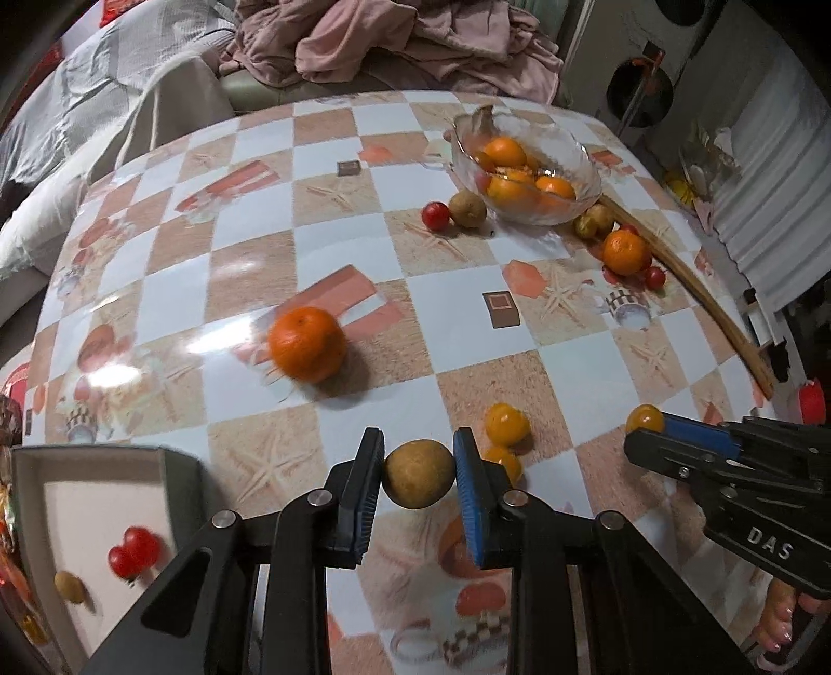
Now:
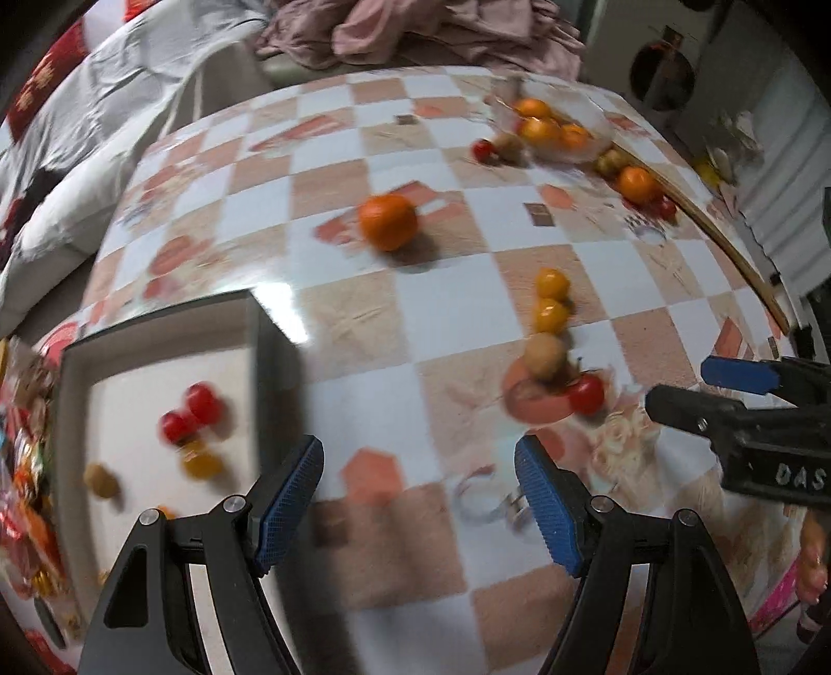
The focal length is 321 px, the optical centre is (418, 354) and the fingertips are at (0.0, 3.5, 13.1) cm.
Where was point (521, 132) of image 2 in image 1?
[486, 191]
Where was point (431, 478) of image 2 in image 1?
[367, 630]
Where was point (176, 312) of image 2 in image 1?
[99, 449]
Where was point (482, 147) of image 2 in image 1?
[435, 213]
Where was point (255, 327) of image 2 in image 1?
[166, 485]
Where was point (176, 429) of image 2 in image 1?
[123, 567]
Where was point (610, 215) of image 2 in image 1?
[588, 296]
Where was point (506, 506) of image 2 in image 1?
[443, 649]
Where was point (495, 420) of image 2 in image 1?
[432, 579]
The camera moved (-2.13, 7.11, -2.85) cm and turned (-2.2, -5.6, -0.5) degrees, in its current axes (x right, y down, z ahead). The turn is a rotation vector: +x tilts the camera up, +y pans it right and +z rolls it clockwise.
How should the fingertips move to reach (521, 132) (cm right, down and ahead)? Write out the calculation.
In image 1: (486, 191)
Lens distortion: too large to triangulate
Estimated depth ≈ 22.1 cm
Right of the camera ≈ 9.0 cm
Down from the camera ≈ -19.4 cm
From the fingertips = (right, down, depth) - fingertips = (9.0, -19.4, 22.1) - (0.0, 3.5, 13.1) = (9.0, -22.9, 9.0) cm
Between the fingers? no
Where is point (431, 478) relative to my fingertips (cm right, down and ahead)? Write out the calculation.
In image 1: (367, 630)
Lens distortion: too large to triangulate
Estimated depth ≈ 14.9 cm
Right of the camera ≈ 0.6 cm
Down from the camera ≈ 6.1 cm
From the fingertips = (right, down, depth) - fingertips = (0.6, 6.1, 14.9) - (0.0, 3.5, 13.1) = (0.6, 2.6, 1.8) cm
Between the fingers? no
